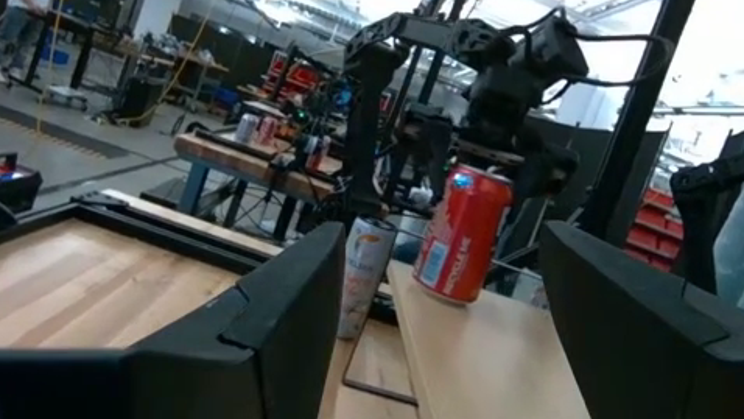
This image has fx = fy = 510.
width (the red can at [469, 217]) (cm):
6.1
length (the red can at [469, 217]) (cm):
12.0
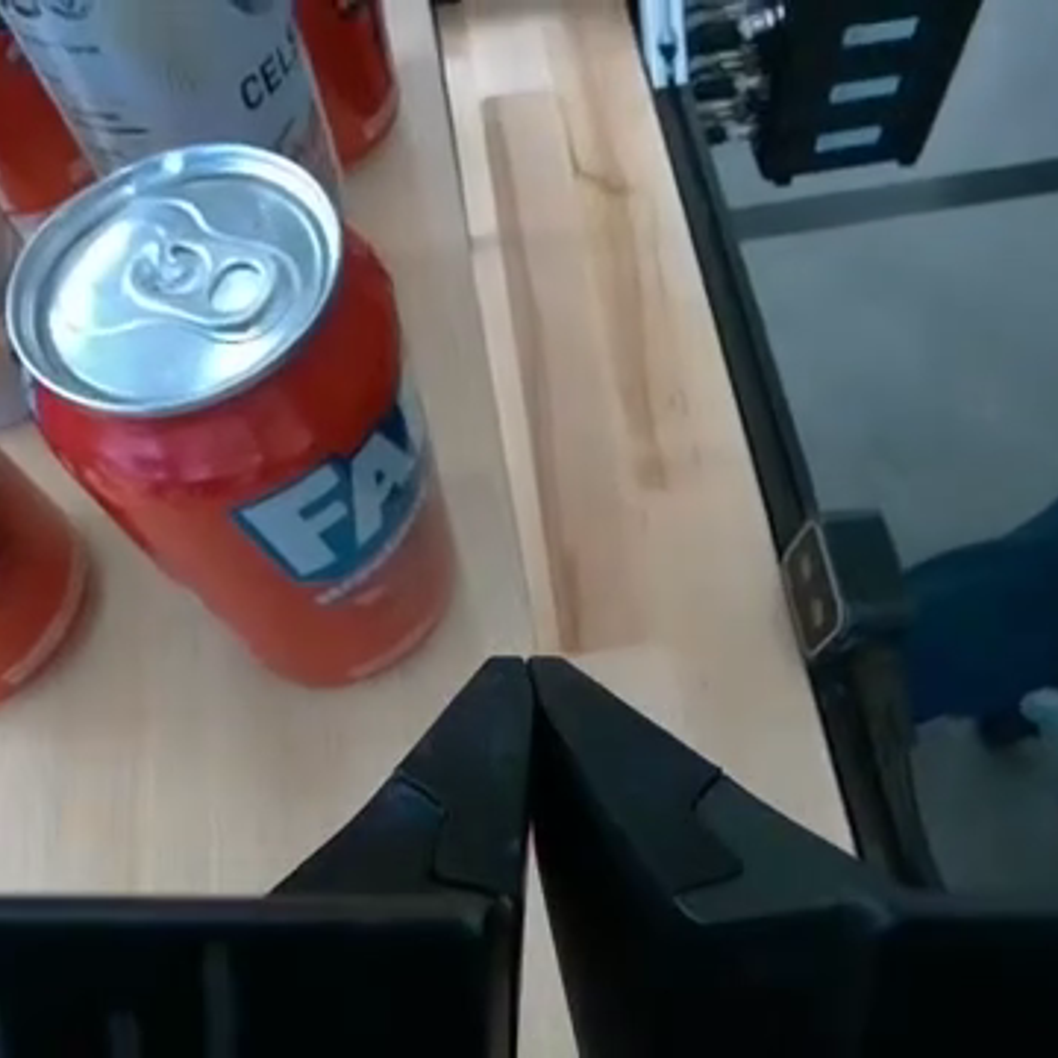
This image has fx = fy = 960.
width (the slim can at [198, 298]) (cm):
5.9
